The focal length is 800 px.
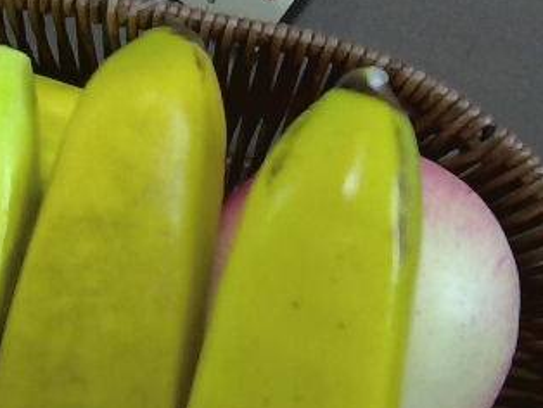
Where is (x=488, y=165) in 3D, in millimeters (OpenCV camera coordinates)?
(56, -10, 212)

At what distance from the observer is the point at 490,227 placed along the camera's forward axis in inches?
7.40

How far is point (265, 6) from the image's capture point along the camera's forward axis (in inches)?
9.59

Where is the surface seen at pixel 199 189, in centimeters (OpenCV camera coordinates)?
(-1.4, -0.3, 15.8)

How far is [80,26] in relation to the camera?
0.213 meters

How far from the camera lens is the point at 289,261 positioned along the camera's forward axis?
13.7 cm

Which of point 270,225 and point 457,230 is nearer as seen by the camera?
point 270,225

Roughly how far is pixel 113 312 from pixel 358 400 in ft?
0.159

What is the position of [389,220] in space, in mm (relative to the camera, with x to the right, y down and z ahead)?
(20, 3, 138)

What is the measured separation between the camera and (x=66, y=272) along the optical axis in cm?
15.2

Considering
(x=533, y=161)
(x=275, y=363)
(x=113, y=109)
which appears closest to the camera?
(x=275, y=363)

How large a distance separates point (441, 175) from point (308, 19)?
0.275ft

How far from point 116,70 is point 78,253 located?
0.133ft

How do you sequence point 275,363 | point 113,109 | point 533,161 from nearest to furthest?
point 275,363
point 113,109
point 533,161

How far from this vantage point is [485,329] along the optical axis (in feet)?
0.574

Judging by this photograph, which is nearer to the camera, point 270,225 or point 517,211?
point 270,225

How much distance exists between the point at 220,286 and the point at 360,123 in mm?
39

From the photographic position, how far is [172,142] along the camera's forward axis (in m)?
0.158

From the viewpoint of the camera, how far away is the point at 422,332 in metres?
0.170

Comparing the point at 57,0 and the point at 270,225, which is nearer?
the point at 270,225

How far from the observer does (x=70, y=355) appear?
149 mm
